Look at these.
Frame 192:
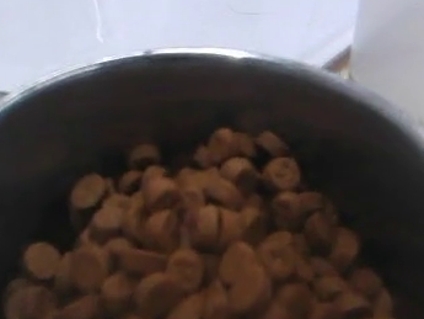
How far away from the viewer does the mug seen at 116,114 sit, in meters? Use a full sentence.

The depth of the mug seen at 116,114 is 0.127 m.

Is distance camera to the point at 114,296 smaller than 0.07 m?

No.

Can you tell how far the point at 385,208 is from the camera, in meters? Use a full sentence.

The depth of the point at 385,208 is 0.114 m.

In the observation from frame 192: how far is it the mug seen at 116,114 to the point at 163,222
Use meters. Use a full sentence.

Going straight from the mug seen at 116,114 to the point at 163,222 covers 0.030 m.

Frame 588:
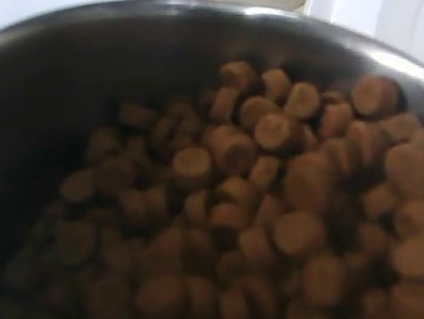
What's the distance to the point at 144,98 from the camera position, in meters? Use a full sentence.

From the viewpoint of this photo, the point at 144,98 is 0.118 m away.

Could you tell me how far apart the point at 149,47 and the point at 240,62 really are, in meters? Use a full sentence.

The distance from the point at 149,47 to the point at 240,62 is 0.018 m.

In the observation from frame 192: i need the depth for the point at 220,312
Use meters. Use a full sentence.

In camera coordinates, the point at 220,312 has a depth of 0.098 m.

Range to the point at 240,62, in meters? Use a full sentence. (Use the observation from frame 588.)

The point at 240,62 has a depth from the camera of 0.116 m.

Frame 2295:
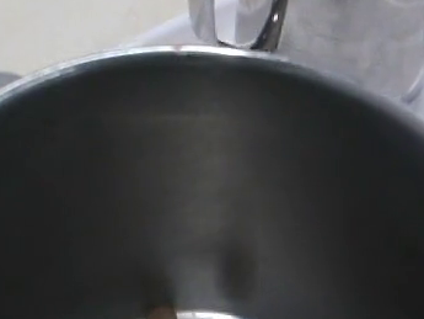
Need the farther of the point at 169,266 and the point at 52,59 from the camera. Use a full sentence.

Of the point at 169,266 and the point at 52,59, the one with the larger depth is the point at 52,59.

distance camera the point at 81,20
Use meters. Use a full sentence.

The picture puts the point at 81,20 at a depth of 0.263 m.

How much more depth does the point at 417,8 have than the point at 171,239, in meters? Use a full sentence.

The depth of the point at 417,8 minus the depth of the point at 171,239 comes out to 0.075 m.

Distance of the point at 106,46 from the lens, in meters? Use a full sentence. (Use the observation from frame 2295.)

From the look of it, the point at 106,46 is 0.248 m from the camera.

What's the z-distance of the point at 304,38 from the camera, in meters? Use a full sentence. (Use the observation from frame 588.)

Along the camera's viewing axis, the point at 304,38 is 0.112 m out.

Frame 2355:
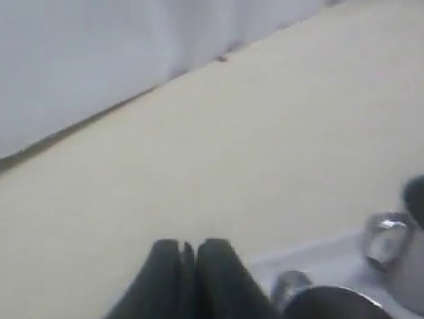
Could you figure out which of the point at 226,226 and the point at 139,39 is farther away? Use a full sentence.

Of the point at 226,226 and the point at 139,39, the camera is farther from the point at 139,39.

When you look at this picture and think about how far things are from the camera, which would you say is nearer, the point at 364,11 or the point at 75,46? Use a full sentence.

Between the point at 364,11 and the point at 75,46, the lens is nearest to the point at 75,46.

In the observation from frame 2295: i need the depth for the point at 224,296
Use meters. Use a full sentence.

Measured from the camera, the point at 224,296 is 0.092 m away.

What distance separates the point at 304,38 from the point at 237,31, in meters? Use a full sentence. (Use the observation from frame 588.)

The estimated distance from the point at 237,31 to the point at 304,38 is 0.012 m.

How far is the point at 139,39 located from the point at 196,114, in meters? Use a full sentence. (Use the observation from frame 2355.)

The distance of the point at 139,39 from the point at 196,114 is about 0.097 m.

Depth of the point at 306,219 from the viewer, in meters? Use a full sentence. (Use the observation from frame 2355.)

The point at 306,219 has a depth from the camera of 0.537 m.

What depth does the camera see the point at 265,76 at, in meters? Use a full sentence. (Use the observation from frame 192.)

The depth of the point at 265,76 is 0.123 m.

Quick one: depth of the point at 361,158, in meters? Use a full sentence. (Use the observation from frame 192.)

The estimated depth of the point at 361,158 from the camera is 0.117 m.

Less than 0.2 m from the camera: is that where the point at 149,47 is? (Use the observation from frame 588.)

Yes.

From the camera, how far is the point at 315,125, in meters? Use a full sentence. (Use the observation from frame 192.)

The z-distance from the camera to the point at 315,125 is 0.122 m.

